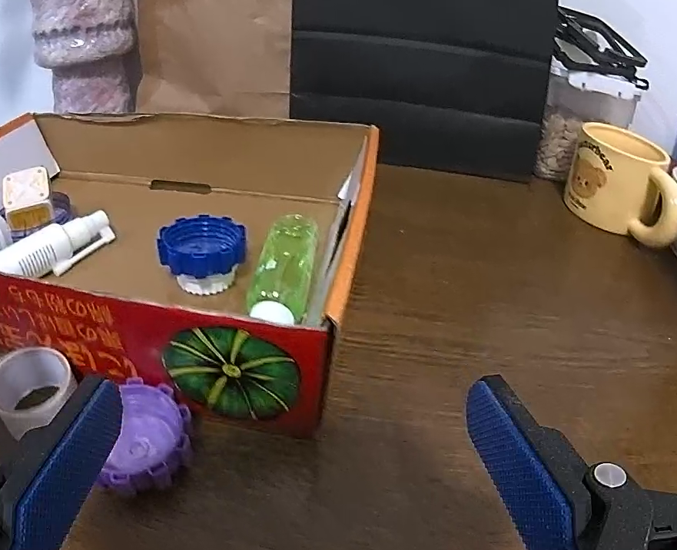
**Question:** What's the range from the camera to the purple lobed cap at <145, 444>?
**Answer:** Estimated at 17.2cm.

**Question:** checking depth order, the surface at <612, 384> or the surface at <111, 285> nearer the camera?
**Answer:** Going with the surface at <612, 384>.

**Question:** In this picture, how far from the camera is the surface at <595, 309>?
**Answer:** Roughly 29.1cm from the viewpoint.

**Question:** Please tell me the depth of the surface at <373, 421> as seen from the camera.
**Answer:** It's 21.5cm away.

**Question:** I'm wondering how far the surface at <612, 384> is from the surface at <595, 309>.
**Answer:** Around 7.0cm, point to point.

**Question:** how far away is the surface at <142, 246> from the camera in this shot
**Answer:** 31.5cm, roughly.

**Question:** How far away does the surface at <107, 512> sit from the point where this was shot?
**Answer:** Approximately 16.0cm.

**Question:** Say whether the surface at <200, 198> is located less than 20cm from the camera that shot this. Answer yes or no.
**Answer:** no

